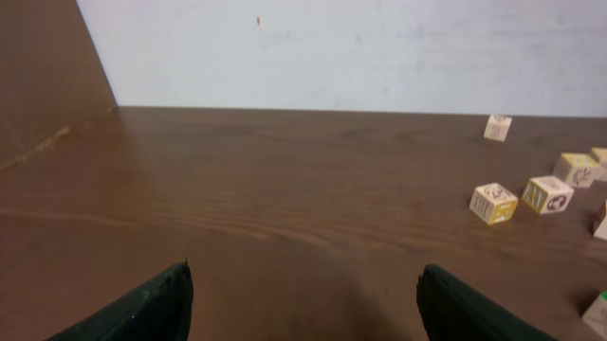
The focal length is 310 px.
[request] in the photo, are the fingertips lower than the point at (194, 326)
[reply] no
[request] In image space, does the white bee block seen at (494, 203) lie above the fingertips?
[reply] yes
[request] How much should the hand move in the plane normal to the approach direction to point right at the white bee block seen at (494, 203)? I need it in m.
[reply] 0.195 right, 0.097 down
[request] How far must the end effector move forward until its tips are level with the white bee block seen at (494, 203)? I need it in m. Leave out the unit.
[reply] 0.199
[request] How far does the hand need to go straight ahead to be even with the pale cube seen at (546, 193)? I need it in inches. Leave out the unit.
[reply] 8.4
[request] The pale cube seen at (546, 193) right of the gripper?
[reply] yes
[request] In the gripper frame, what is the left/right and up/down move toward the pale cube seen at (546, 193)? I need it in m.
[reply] 0.258 right, 0.094 down
